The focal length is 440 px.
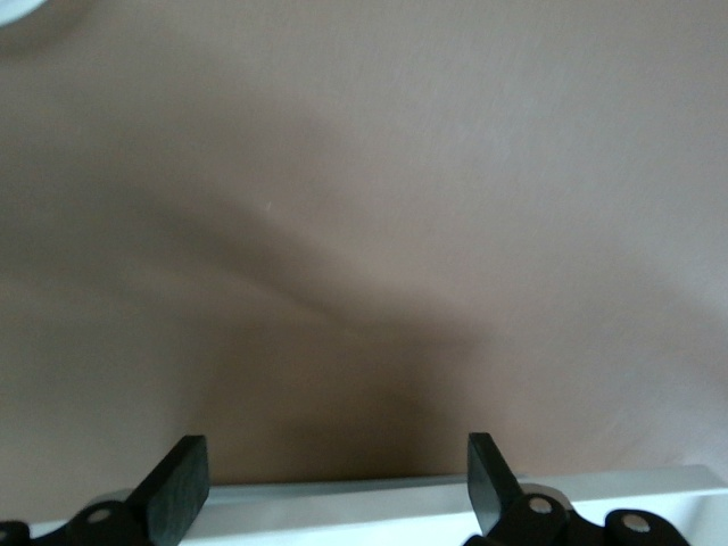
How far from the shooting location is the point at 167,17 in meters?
0.21

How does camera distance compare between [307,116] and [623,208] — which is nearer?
[307,116]

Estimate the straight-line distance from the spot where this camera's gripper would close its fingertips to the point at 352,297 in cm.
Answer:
12.4

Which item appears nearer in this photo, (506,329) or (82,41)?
(82,41)

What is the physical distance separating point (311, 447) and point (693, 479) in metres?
0.23

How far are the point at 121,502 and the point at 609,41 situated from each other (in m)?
0.29

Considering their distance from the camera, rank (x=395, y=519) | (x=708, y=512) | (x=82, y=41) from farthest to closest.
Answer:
(x=708, y=512) → (x=82, y=41) → (x=395, y=519)

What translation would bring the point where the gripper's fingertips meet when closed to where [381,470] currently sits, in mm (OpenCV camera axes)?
(21, 85, 172)

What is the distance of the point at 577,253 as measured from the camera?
0.28 m

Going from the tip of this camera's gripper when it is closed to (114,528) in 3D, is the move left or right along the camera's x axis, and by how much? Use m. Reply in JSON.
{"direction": "left", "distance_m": 0.047}

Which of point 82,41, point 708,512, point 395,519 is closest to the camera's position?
point 395,519

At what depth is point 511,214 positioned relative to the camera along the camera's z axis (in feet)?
0.87

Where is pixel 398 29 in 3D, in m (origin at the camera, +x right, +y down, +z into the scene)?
(0.016, -0.126, 0.222)

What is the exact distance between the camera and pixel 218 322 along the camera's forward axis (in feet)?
0.91

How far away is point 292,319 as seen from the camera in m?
0.28

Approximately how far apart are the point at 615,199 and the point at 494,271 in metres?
0.09

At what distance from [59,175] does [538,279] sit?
0.28 meters

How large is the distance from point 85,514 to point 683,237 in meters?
0.33

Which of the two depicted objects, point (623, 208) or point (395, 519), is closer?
point (395, 519)

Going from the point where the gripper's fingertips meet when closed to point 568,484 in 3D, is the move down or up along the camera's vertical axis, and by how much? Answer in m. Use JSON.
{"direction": "down", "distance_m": 0.030}

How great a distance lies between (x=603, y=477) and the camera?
8.05 inches

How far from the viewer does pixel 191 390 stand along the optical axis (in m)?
0.29

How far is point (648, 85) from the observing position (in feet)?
0.80

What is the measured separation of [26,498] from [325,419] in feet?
0.74

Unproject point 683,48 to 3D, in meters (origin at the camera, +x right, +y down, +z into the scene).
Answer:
(0.171, -0.125, 0.237)

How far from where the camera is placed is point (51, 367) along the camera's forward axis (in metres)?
0.28

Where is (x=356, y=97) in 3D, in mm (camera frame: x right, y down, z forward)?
(-6, -95, 232)
